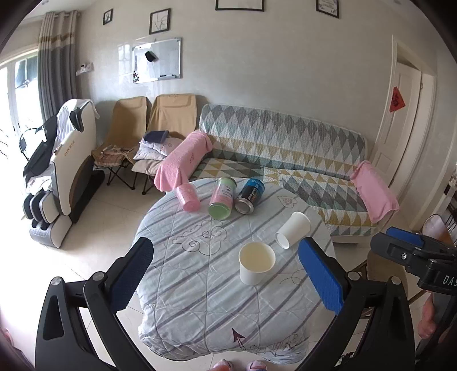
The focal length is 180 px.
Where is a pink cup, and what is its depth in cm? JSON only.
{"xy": [186, 192], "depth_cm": 51.6}
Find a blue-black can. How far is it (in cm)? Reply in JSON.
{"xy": [251, 192], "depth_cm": 52.7}
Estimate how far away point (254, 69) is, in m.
1.292
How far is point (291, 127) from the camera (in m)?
1.376
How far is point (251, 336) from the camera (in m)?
0.253
